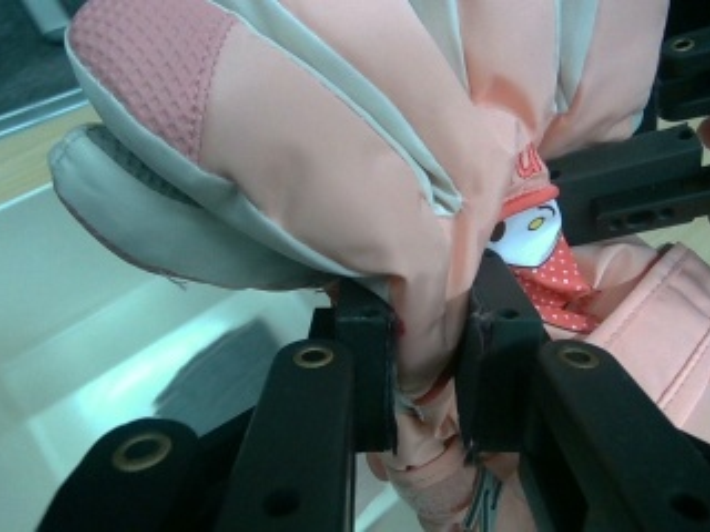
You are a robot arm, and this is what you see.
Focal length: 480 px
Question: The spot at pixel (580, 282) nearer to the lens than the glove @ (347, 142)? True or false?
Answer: False

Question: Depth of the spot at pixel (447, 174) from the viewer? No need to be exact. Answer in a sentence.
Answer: Relative to the camera, the spot at pixel (447, 174) sits at a depth of 82 millimetres.

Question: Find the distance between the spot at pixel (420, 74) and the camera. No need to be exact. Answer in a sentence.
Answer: The distance from the camera to the spot at pixel (420, 74) is 74 millimetres.

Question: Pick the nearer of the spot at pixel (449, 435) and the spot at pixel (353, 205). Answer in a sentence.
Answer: Of the spot at pixel (449, 435) and the spot at pixel (353, 205), the shallower in depth is the spot at pixel (353, 205).

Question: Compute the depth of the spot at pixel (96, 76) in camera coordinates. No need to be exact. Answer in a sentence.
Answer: The spot at pixel (96, 76) sits 64 millimetres from the camera.

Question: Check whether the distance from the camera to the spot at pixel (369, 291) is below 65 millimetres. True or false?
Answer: False

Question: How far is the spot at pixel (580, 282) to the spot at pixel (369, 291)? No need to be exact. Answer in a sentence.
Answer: In the real scene, the spot at pixel (580, 282) and the spot at pixel (369, 291) are separated by 50 millimetres, point to point.

